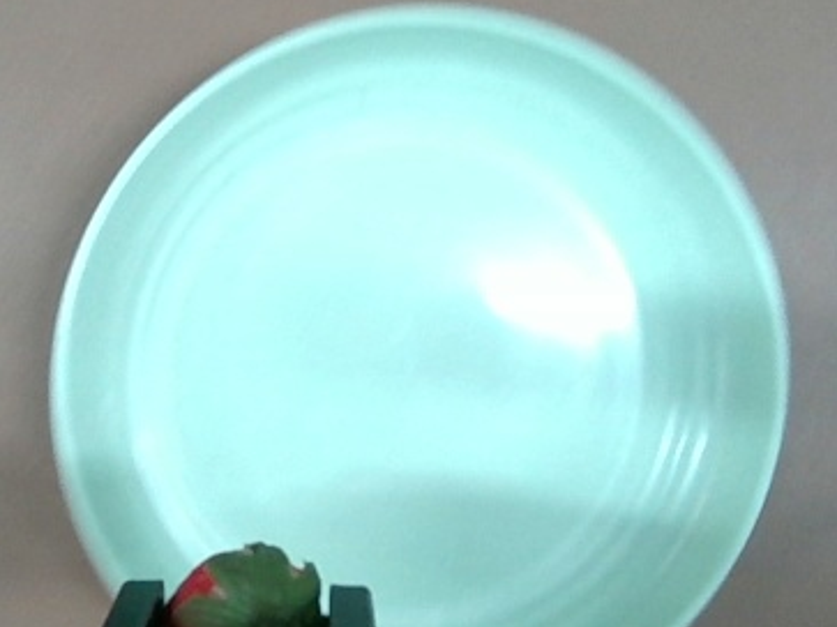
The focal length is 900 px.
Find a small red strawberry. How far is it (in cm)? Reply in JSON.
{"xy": [243, 623], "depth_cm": 14.0}
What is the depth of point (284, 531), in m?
0.258
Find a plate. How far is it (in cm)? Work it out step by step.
Location: (423, 310)
Endpoints: (95, 217), (772, 474)
Apparent size = √((772 - 95)² + (474 - 217)²) = 724 px
True size ≈ 19.5 cm
Distance from the camera = focal length · true size / apparent size = 900 · 19.5 / 724 = 24.2 cm
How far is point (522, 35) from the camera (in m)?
0.234
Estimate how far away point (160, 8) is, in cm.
25.4
